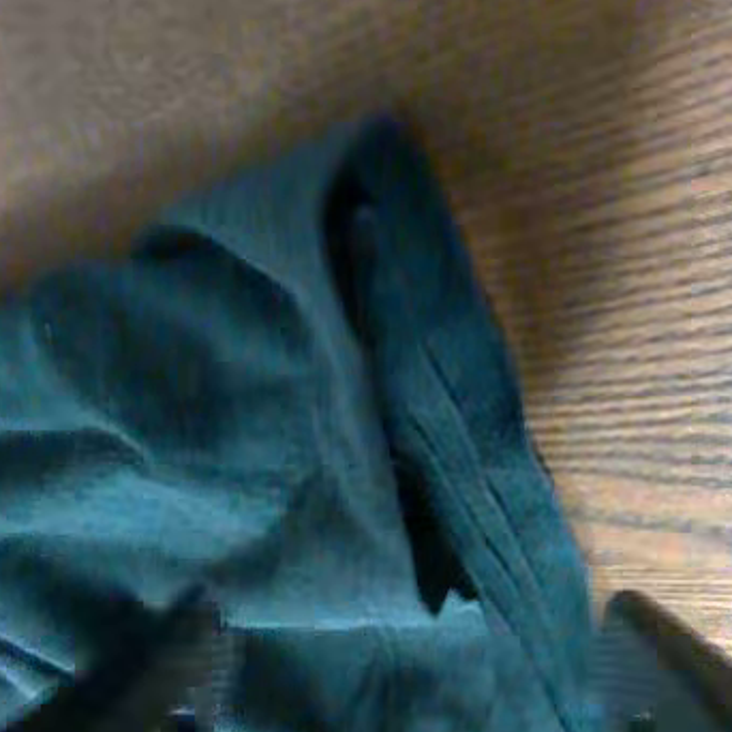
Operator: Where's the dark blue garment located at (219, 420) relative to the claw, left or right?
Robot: left
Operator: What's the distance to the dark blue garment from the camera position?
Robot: 149mm
